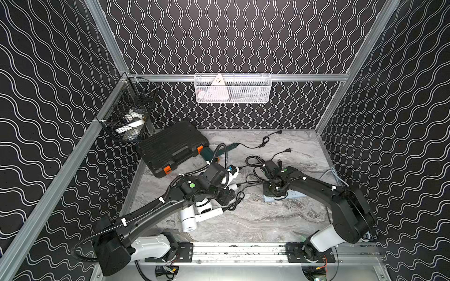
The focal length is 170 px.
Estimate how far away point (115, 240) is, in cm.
39.3
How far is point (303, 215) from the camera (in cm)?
86.3
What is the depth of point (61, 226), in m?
0.58
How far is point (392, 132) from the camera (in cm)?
110.6
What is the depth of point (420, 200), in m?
0.59
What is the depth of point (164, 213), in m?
0.47
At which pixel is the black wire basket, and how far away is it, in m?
(125, 118), 0.854 m
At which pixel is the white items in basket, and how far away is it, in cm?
(135, 121), 77.7 cm
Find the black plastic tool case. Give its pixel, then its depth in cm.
(163, 151), 102.4 cm
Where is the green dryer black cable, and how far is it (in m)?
(265, 139), 1.174 m
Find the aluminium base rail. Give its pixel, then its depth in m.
(207, 253), 0.768 m
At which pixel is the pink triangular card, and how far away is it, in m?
(218, 90), 0.874 m
